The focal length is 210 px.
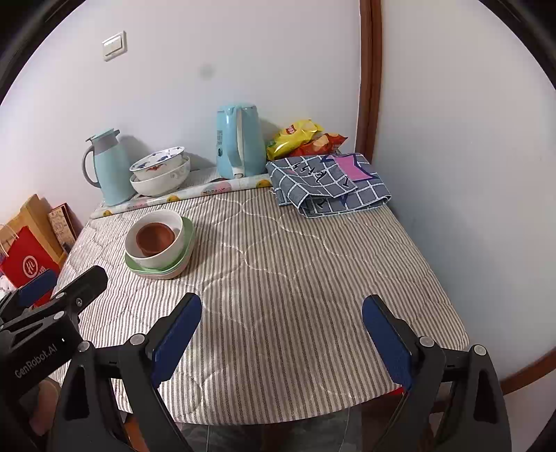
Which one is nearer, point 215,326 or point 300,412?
point 300,412

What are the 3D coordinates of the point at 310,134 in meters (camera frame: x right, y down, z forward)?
(0.077, -0.290, 0.552)

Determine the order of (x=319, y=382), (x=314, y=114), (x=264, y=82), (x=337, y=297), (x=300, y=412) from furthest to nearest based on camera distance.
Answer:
(x=314, y=114)
(x=264, y=82)
(x=337, y=297)
(x=319, y=382)
(x=300, y=412)

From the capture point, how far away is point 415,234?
546 mm

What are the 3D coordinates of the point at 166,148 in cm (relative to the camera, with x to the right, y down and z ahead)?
(-38.4, -29.3, 59.2)

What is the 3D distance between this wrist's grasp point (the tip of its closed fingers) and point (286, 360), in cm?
17.6

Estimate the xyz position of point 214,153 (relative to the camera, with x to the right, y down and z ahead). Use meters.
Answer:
(-0.228, -0.280, 0.648)

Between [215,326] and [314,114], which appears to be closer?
[215,326]

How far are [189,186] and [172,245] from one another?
0.934 ft

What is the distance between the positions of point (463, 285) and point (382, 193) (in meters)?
0.302

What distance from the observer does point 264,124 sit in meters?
0.619

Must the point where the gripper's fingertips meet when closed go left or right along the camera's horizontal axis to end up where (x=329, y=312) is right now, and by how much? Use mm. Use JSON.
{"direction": "right", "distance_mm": 68}

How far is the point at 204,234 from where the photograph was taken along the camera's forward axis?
42.9 centimetres

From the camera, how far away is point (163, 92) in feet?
1.537

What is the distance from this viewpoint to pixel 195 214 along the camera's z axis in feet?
1.577

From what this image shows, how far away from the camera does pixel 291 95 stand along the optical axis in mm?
568

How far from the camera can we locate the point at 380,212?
0.472m

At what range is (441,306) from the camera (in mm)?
288

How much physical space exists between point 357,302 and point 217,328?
0.713 feet

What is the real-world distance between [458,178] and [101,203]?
3.472 ft

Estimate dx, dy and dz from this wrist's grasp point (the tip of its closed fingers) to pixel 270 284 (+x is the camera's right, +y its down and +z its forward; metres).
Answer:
(-0.020, 0.039, 0.211)

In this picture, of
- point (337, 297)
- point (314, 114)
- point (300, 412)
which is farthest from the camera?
point (314, 114)

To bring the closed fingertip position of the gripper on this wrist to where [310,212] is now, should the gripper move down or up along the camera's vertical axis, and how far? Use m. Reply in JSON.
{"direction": "up", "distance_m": 0.089}

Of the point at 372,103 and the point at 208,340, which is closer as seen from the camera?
the point at 208,340

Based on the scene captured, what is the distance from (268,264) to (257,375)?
18.9 centimetres

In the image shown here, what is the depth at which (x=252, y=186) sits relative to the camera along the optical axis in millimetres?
533

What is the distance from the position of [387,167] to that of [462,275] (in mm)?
416
